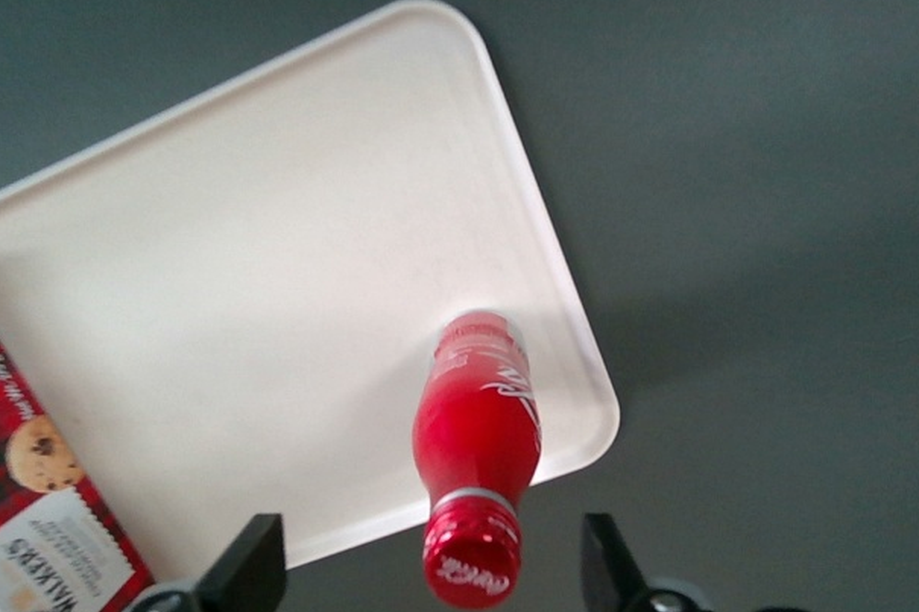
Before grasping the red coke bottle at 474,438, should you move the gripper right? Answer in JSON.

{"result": true}

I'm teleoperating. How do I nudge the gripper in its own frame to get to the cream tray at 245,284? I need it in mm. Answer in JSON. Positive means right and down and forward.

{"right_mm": -113, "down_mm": -56, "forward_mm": 180}

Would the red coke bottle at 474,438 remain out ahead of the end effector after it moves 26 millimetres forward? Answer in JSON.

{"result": true}

